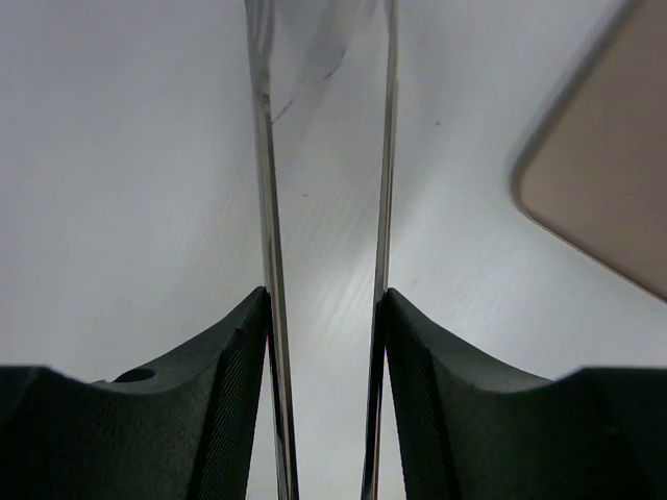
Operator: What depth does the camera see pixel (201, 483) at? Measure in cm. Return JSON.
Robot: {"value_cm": 7.5}
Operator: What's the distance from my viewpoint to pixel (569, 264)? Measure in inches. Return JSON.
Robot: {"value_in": 9.5}
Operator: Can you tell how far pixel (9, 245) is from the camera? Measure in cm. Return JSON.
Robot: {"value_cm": 26.1}
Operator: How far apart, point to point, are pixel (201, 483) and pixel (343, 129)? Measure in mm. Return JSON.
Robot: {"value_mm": 190}
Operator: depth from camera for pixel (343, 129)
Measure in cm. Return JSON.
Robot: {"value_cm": 22.6}
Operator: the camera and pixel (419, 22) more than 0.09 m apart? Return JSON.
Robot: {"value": true}
